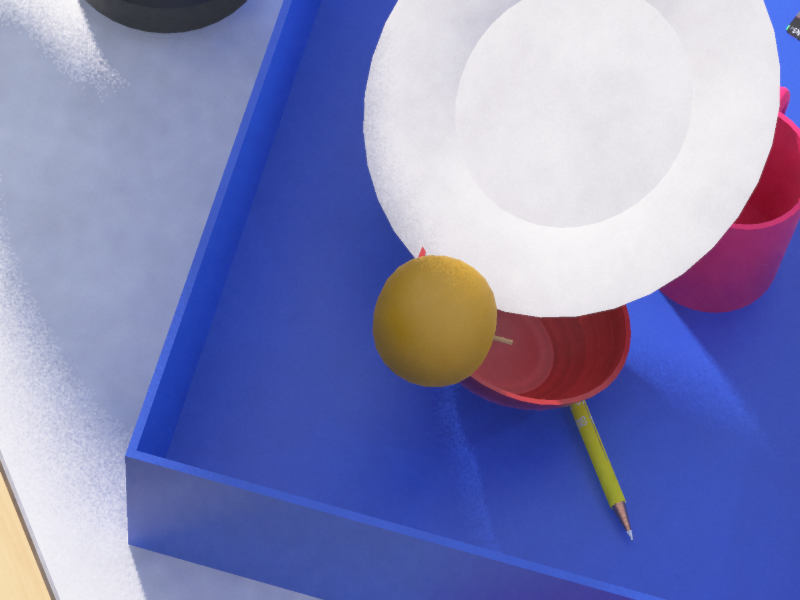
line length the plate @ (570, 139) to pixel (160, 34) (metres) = 0.3
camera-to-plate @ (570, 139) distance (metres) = 1.5
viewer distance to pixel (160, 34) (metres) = 1.7
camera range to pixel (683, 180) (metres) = 1.5
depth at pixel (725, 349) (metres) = 1.6
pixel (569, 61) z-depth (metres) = 1.5
